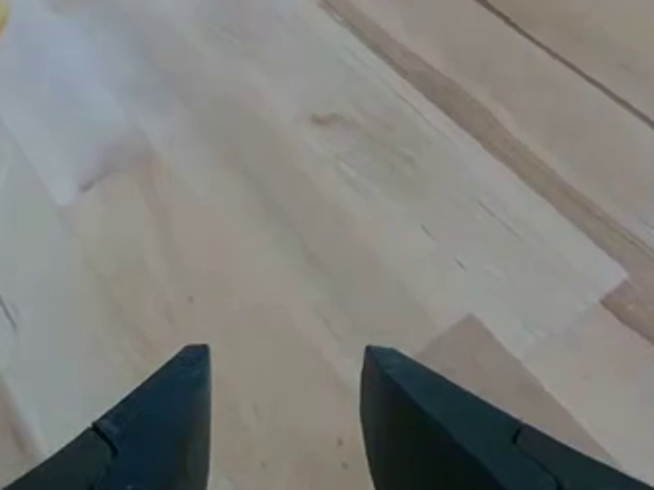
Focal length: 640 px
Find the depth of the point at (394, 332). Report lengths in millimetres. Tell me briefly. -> Roughly 202 mm from the viewpoint.
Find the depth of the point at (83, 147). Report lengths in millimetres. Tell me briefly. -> Roughly 244 mm from the viewpoint.
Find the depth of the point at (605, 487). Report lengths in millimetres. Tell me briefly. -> Roughly 66 mm from the viewpoint.
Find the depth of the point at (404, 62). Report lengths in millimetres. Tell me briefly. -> Roughly 249 mm from the viewpoint.
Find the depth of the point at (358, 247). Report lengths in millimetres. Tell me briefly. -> Roughly 216 mm from the viewpoint.
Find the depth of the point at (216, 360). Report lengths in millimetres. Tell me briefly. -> Roughly 202 mm from the viewpoint.
